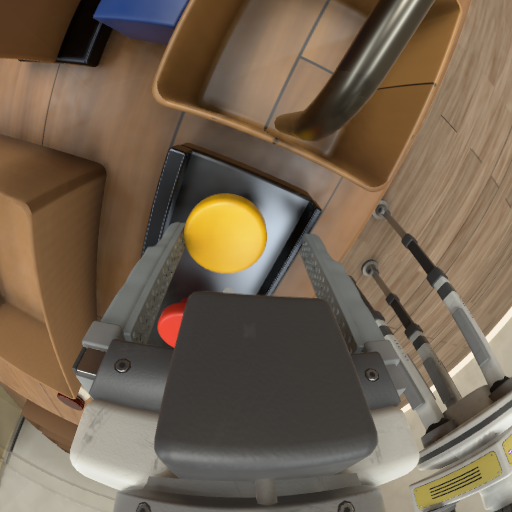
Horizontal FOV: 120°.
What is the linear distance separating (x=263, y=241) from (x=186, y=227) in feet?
0.16

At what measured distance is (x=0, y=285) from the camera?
0.790ft

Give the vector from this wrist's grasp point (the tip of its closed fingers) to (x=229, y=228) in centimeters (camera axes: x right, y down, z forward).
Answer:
(-0.9, -0.5, -2.0)

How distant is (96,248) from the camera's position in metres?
0.21

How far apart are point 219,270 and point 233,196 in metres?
0.05

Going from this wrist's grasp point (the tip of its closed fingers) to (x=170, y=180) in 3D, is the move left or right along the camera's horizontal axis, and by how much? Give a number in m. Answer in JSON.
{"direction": "left", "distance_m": 0.047}

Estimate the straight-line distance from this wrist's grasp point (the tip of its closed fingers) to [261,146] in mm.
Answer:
75

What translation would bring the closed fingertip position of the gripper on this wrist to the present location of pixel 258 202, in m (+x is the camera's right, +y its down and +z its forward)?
(0.009, -0.027, 0.009)

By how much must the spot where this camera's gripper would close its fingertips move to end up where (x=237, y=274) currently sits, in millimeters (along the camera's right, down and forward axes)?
(-8, 28, 42)

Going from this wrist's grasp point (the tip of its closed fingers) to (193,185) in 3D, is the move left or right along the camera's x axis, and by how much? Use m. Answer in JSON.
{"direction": "left", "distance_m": 0.038}

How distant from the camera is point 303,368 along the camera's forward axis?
1.40 inches

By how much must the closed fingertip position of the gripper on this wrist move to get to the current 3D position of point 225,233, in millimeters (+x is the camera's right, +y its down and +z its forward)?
(-11, -2, -18)

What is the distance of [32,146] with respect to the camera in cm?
14.4

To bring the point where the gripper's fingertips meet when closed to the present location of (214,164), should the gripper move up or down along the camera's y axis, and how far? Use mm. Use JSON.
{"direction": "up", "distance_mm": 52}

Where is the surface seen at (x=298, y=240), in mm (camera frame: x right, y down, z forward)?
(30, -11, 173)

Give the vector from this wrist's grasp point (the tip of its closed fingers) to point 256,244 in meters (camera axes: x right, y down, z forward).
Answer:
(0.008, 0.005, -0.013)

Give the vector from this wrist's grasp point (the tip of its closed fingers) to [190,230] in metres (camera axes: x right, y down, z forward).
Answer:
(-0.033, -0.004, -0.020)

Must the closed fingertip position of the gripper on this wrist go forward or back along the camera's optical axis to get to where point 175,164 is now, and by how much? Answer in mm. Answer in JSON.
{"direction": "back", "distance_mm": 27}

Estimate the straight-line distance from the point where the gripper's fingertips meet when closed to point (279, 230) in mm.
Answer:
35

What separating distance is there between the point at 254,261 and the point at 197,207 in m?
0.05
